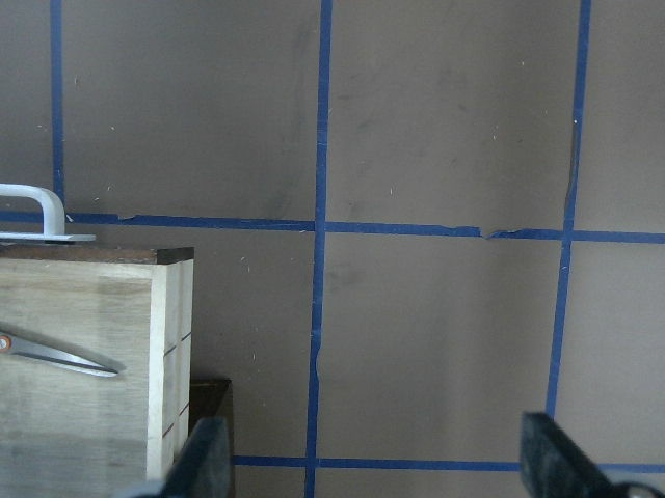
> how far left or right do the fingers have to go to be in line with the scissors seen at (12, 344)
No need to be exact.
left: 0.24 m
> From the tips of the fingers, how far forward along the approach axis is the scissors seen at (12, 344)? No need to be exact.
0.18 m
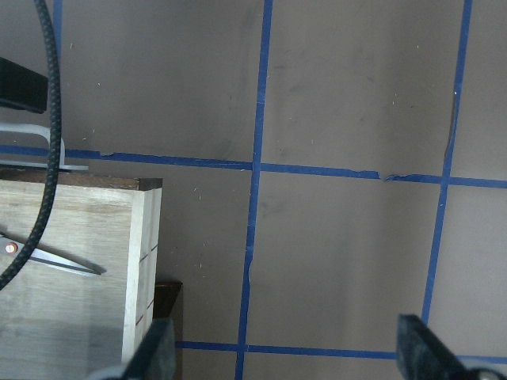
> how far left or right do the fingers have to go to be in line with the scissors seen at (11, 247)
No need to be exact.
left: 0.24 m
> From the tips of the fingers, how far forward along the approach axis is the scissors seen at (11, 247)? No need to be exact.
0.17 m
